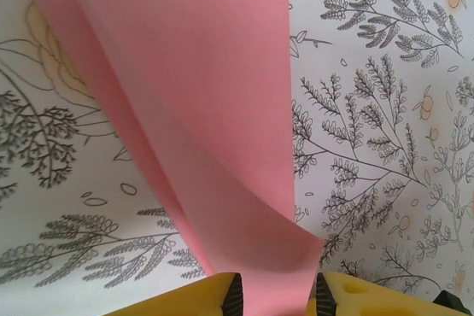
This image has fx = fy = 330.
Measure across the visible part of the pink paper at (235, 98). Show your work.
Real span ≈ 6.7 cm
Endpoints: (136, 160), (289, 65)
Apparent span = √((289 − 136)² + (160 − 65)²) = 180 px
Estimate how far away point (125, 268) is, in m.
0.111
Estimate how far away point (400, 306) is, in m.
0.069
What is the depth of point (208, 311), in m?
0.068
